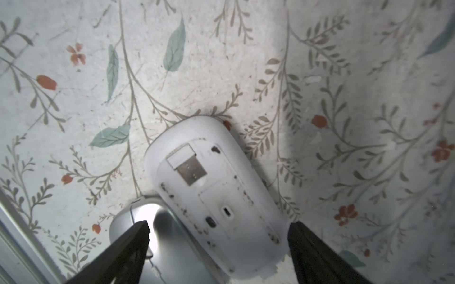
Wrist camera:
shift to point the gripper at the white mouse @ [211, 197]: Left 0.6 centimeters / up 1.9 centimeters
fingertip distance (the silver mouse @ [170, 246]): 4.2 centimeters
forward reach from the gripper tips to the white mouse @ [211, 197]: 0.6 centimeters
